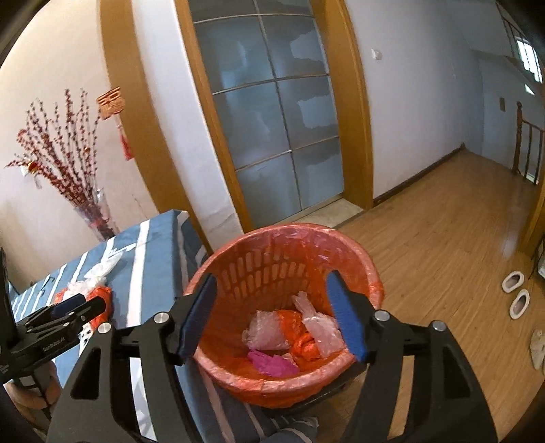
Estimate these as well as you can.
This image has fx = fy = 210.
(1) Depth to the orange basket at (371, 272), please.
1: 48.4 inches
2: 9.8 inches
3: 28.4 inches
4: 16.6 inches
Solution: 2
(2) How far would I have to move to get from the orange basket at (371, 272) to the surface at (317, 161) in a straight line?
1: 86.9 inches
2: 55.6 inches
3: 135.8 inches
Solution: 2
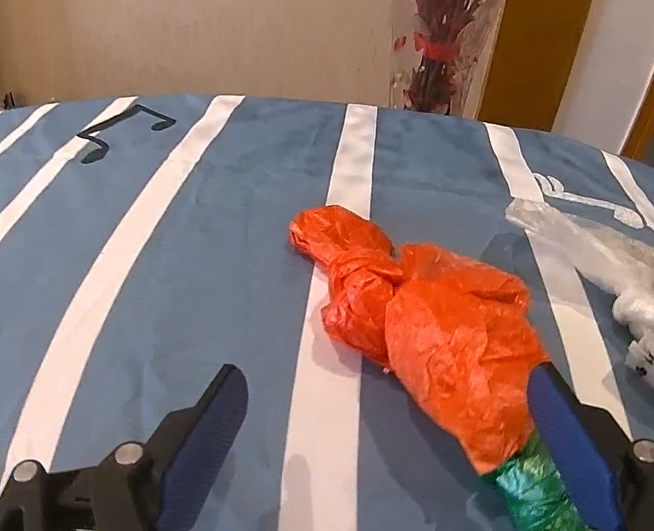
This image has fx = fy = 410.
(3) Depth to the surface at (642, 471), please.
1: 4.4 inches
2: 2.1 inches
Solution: 2
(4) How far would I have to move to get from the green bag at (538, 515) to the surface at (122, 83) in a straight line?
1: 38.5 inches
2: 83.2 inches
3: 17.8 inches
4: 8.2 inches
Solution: 1
